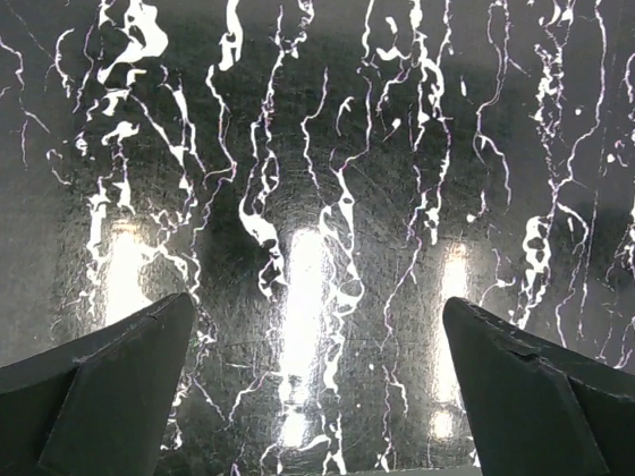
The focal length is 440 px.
* **lens-to-point x=442, y=277 distance:** 12.9 in
* **lens-to-point x=348, y=398 distance:** 12.5 in
* **lens-to-point x=259, y=74 distance:** 11.6 in
* **lens-to-point x=388, y=359 distance:** 12.7 in
* **lens-to-point x=287, y=424 distance:** 12.1 in
* **lens-to-point x=474, y=50 distance:** 12.8 in
* **range to point x=583, y=273:** 14.0 in
